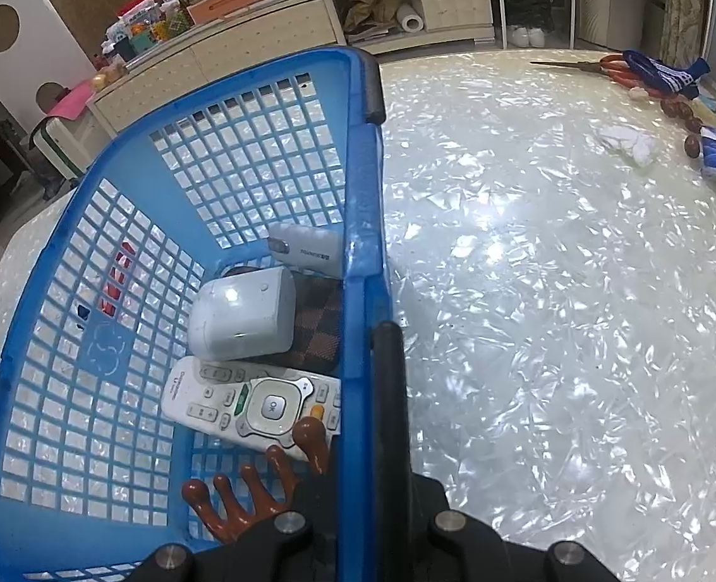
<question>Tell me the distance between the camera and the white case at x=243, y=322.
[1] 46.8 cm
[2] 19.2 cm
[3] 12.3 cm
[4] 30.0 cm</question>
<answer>[2]</answer>
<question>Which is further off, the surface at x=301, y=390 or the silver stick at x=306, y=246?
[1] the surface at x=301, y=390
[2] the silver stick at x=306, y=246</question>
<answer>[2]</answer>
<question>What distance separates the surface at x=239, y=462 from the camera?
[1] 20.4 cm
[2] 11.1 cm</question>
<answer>[1]</answer>
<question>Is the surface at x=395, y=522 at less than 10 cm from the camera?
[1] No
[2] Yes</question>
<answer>[2]</answer>
